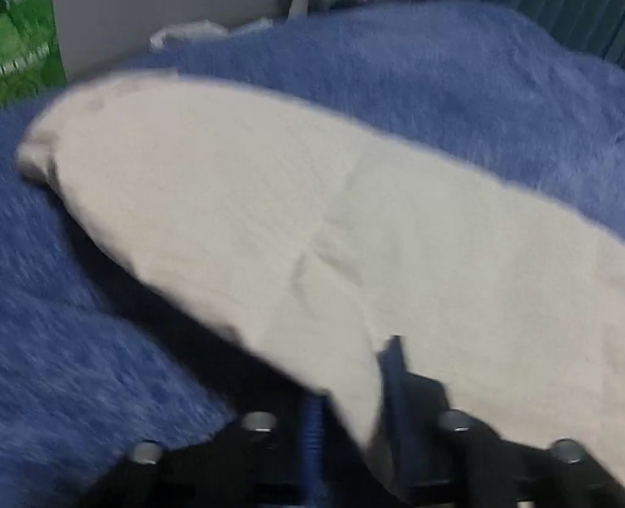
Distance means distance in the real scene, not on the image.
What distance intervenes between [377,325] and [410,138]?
0.503 feet

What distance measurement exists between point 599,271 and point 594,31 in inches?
84.55

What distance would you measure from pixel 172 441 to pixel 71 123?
0.503 ft

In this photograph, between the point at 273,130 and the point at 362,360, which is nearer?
the point at 362,360

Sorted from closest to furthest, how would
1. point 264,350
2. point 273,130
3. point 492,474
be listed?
point 492,474 → point 264,350 → point 273,130

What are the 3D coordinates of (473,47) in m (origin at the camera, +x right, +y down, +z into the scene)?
(0.234, -0.317, 0.468)

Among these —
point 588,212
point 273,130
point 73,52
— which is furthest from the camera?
point 73,52

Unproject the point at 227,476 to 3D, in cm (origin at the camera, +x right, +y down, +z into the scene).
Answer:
(-1.8, 4.4, 6.4)

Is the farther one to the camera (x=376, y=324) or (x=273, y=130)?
(x=273, y=130)

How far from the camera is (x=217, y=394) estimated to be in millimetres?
117

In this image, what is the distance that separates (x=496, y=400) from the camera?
11.4 centimetres

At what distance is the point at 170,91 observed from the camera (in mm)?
177

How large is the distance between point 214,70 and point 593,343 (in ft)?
0.937

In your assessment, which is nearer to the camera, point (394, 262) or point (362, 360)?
point (362, 360)

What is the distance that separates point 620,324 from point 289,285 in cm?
15.8

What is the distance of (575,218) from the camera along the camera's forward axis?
0.176 m

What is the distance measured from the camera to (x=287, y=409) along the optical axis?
9.0 cm

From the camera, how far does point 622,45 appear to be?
123.4 cm

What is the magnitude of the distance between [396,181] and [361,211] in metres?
0.028

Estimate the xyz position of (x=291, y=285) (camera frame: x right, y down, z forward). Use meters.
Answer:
(-0.007, 0.011, 0.126)

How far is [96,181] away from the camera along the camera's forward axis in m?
0.135

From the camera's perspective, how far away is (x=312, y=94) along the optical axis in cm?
24.2

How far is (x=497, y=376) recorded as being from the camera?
4.69 inches
